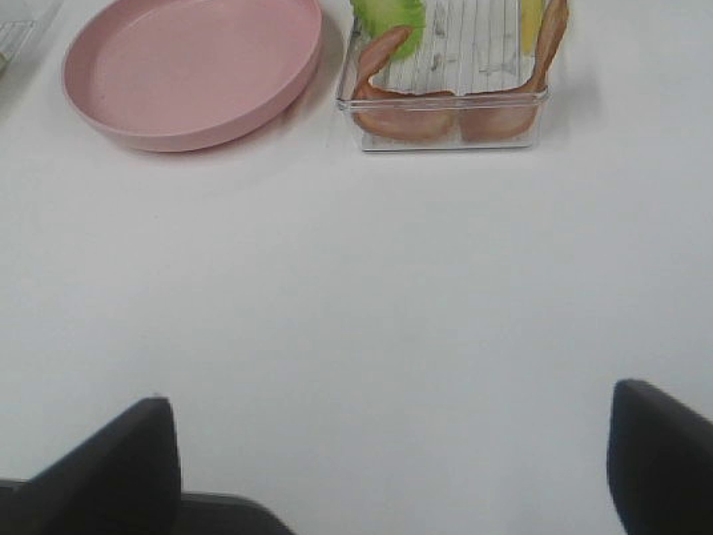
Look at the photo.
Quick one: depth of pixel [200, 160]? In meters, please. It's roughly 0.477 meters from the lens.
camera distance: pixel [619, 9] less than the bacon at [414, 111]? no
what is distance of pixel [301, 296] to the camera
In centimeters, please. It's 39.6 centimeters away.
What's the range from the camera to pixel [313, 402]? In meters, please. Roughly 0.357 meters from the viewpoint.
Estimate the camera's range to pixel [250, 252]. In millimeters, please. The depth is 422 millimeters.
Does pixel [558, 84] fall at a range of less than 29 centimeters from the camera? no
